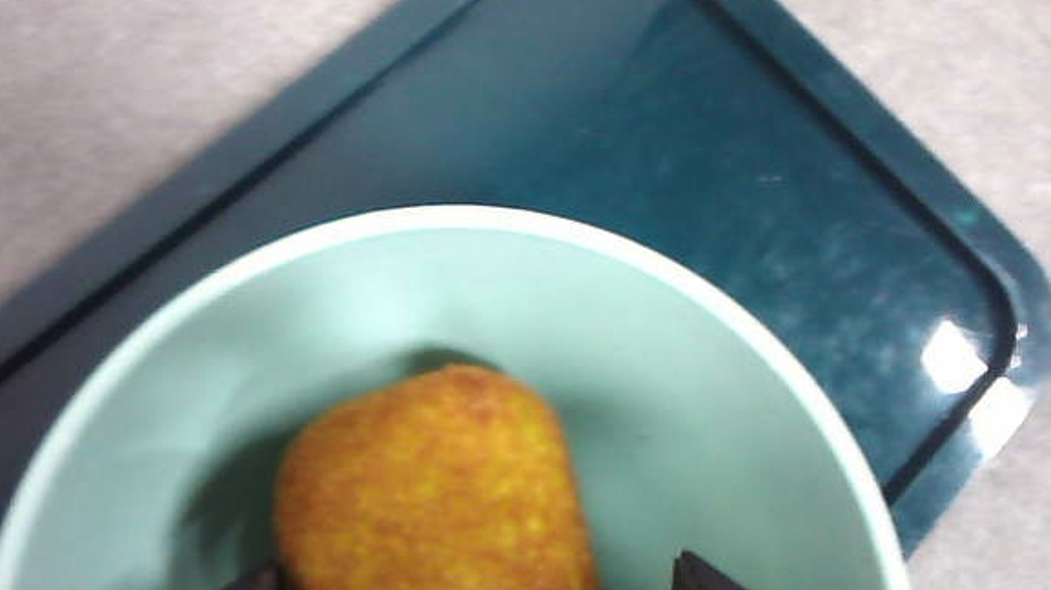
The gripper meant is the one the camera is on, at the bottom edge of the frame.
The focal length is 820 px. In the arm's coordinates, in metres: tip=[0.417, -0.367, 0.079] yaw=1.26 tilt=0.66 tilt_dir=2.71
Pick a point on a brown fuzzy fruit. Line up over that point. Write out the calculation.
Brown fuzzy fruit: at (441, 581)
Going straight down, the gripper lands at: (488, 580)
Offset right in the image ≈ -0.007 m
Offset up in the image ≈ 0.000 m
Image right, in the arm's axes = (cos(yaw), sin(yaw)) = (cos(1.26), sin(1.26)) = (0.306, 0.952)
Image up, in the arm's axes = (-sin(yaw), cos(yaw)) = (-0.952, 0.306)
Move = offset right × image right + offset up × image up = -0.007 × (0.306, 0.952) + 0.000 × (-0.952, 0.306) = (-0.002, -0.007) m
Target = tip + move = (0.417, -0.367) + (-0.002, -0.007) = (0.415, -0.374) m
Length of the move = √((-0.002)² + (-0.007)²) = 0.007 m
Already lined up (within 0.02 m)? 0.007 < 0.02, so yes
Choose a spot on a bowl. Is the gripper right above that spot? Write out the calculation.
Bowl: at (487, 221)
Going straight down, the gripper lands at: (488, 580)
Offset right in the image ≈ -0.001 m
Offset up in the image ≈ 0.052 m
Image right, in the arm's axes = (cos(yaw), sin(yaw)) = (cos(1.26), sin(1.26)) = (0.306, 0.952)
Image up, in the arm's axes = (-sin(yaw), cos(yaw)) = (-0.952, 0.306)
Move = offset right × image right + offset up × image up = -0.001 × (0.306, 0.952) + 0.052 × (-0.952, 0.306) = (-0.050, 0.015) m
Target = tip + move = (0.417, -0.367) + (-0.050, 0.015) = (0.367, -0.352) m
Length of the move = √((-0.050)² + 0.015²) = 0.052 m
Lined up (within 0.02 m)? 0.052 ≥ 0.02, so no
